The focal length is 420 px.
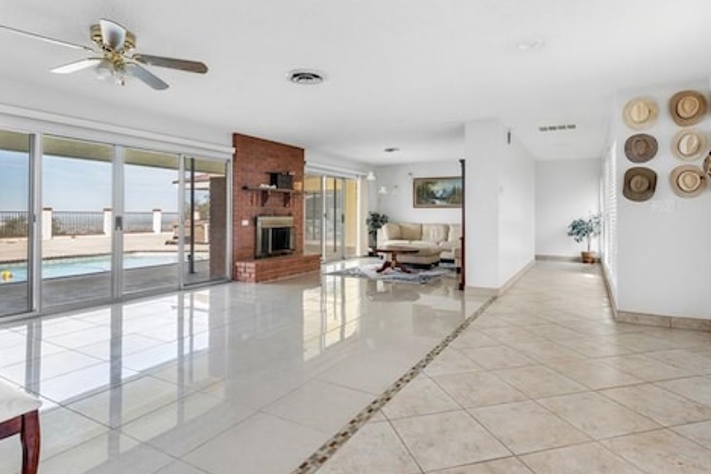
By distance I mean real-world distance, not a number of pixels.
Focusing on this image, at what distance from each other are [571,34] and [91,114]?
206 inches

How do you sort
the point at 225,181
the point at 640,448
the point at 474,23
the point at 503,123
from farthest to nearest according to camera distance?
the point at 225,181 → the point at 503,123 → the point at 474,23 → the point at 640,448

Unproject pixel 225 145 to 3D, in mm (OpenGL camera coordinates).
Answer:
(-2131, 1530, -6844)

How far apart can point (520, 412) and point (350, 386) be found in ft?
3.51

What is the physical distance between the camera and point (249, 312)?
5.03m

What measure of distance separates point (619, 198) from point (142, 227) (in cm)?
632

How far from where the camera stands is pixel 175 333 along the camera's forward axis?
418 centimetres

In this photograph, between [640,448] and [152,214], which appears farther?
[152,214]

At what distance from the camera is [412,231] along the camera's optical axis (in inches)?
395

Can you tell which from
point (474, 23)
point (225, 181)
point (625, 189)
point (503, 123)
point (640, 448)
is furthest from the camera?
point (225, 181)

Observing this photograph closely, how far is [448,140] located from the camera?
24.8 feet

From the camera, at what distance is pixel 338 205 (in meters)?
10.6

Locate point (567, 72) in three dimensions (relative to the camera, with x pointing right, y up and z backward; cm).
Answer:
(199, 156, -384)

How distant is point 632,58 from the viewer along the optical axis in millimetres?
3493

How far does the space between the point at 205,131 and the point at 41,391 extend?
14.7 feet

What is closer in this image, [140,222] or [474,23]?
[474,23]

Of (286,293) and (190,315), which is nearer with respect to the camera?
(190,315)

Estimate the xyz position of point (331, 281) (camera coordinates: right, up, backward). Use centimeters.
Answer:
(-40, -73, -726)

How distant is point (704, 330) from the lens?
4.20 metres

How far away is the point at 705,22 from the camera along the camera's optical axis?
2814 mm

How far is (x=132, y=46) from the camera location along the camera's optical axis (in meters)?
2.90

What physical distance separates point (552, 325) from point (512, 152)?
131 inches

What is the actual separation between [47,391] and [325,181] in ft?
25.8
